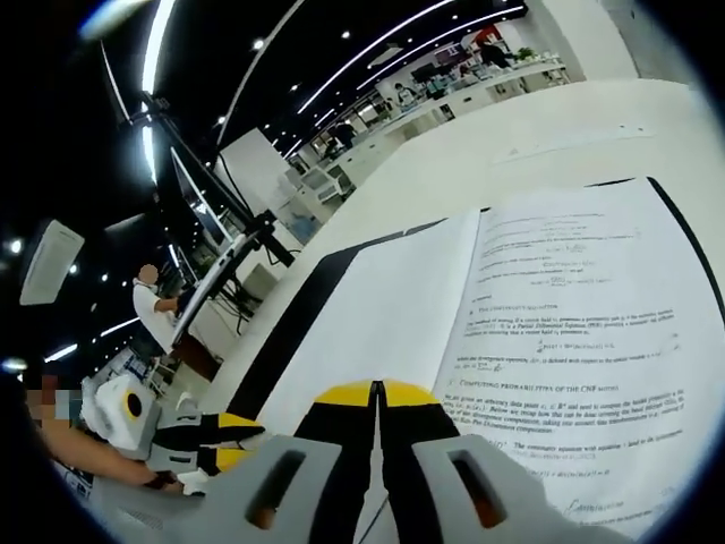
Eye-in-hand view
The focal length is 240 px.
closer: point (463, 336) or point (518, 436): Point (518, 436)
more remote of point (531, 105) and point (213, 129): Point (213, 129)
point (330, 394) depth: 3.4 inches
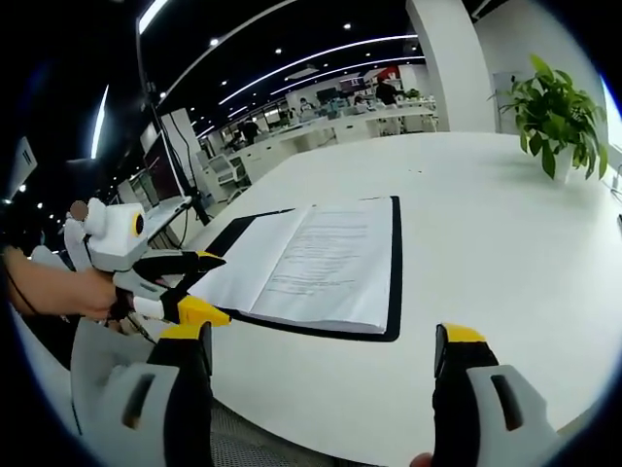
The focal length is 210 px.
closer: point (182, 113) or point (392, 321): Point (392, 321)
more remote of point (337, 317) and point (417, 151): Point (417, 151)
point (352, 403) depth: 5.8 inches
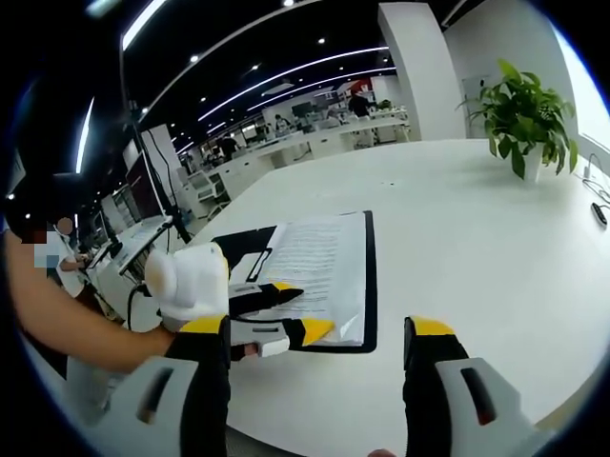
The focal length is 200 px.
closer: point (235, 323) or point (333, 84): Point (235, 323)
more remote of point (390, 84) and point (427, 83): Point (390, 84)
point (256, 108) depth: 209.0 inches
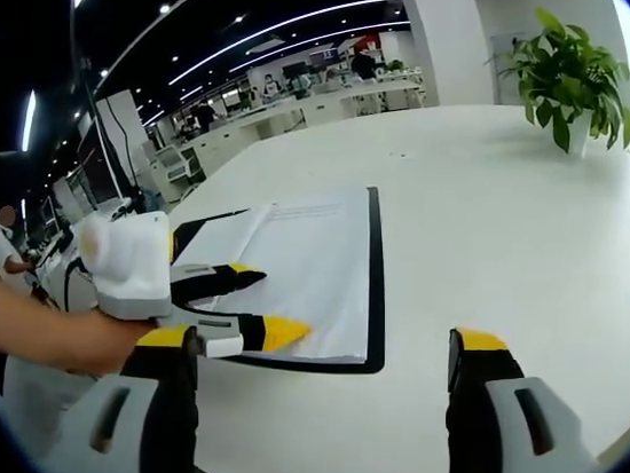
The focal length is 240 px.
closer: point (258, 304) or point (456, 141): Point (258, 304)
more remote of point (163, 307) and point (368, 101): Point (368, 101)
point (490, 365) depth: 3.5 inches
